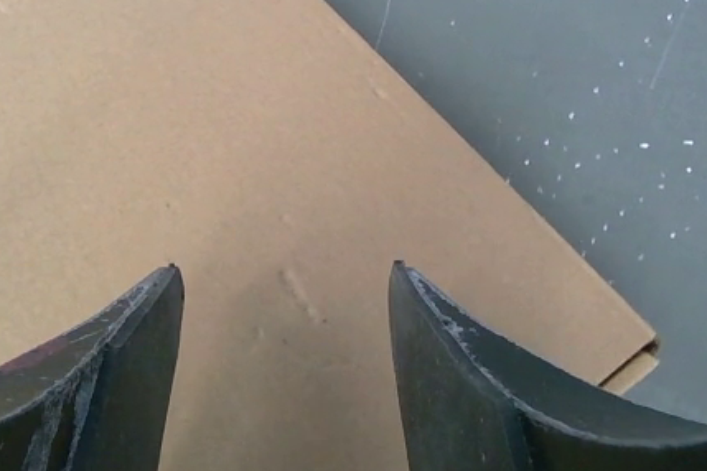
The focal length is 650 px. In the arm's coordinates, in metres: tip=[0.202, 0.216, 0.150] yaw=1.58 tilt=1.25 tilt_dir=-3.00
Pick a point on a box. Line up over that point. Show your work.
Box: pixel (32, 122)
Where the gripper would land: (328, 304)
Error right in the picture ≈ -0.086 m
Error up in the picture ≈ 0.057 m
Picture right, in the arm's axes = (cos(yaw), sin(yaw)) = (cos(1.58), sin(1.58)) = (-0.009, 1.000)
Picture up, in the arm's axes = (-sin(yaw), cos(yaw)) = (-1.000, -0.009)
Move = error right × picture right + error up × picture up = -0.086 × (-0.009, 1.000) + 0.057 × (-1.000, -0.009) = (-0.056, -0.087) m
Target = tip + move = (0.202, 0.216) + (-0.056, -0.087) = (0.146, 0.129) m
Distance to move = √((-0.056)² + (-0.087)²) = 0.103 m
Lined up to begin with (within 0.02 m)? 0.103 ≥ 0.02, so no
